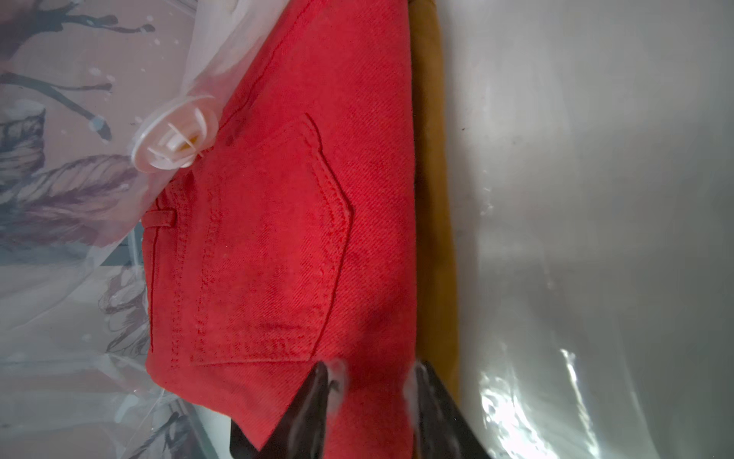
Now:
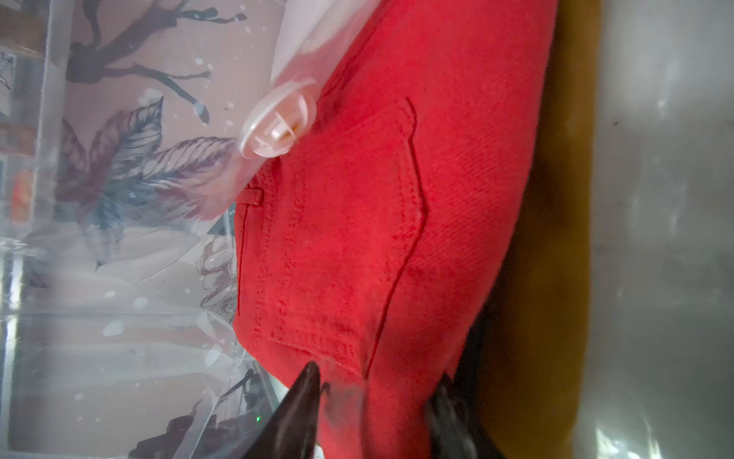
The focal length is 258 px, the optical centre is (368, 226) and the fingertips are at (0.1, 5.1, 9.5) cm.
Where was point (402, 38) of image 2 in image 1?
[296, 62]
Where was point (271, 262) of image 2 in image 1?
[187, 283]
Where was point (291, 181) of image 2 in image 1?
[207, 197]
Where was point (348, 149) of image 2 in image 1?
[260, 161]
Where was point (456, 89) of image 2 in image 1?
[353, 112]
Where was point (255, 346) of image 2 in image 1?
[174, 378]
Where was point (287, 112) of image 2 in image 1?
[183, 123]
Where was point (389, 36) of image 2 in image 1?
[285, 60]
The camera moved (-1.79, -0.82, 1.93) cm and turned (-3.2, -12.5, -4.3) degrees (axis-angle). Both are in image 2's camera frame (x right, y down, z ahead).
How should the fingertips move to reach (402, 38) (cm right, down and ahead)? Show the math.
In image 1: (296, 62)
Lens distortion: small
Without the rotation = (296, 62) rotated by (3.2, 12.5, 4.3) degrees = (365, 44)
Parallax in x = 365 − 402 = -37 px
Pixels from centre = 365 − 368 = -3 px
Depth = (focal length × move right − pixels from centre × move ahead) / parallax = (258 × (-1.79) − (-3) × 1.93) / (-37) = (-461.82 − (-5.79)) / (-37) = -456.03 / (-37) = 12.3 cm
Right of the camera ≈ 1.7 cm
Down from the camera ≈ -8.4 cm
From the fingertips = (right, down, depth) − fingertips = (1.7, -8.4, 12.3) − (0.1, 5.1, 9.5) = (1.6, -13.5, 2.8) cm
Would the fingertips close on that exact spot? no
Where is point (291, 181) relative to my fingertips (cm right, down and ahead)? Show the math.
In image 1: (207, 197)
Lens distortion: small, but non-square pixels can throw off triangulation
Depth ≈ 19.5 cm
Right of the camera ≈ -5.8 cm
Down from the camera ≈ -3.2 cm
From the fingertips = (right, down, depth) − fingertips = (-5.8, -3.2, 19.5) − (0.1, 5.1, 9.5) = (-5.9, -8.3, 10.0) cm
Would the fingertips close on that exact spot? no
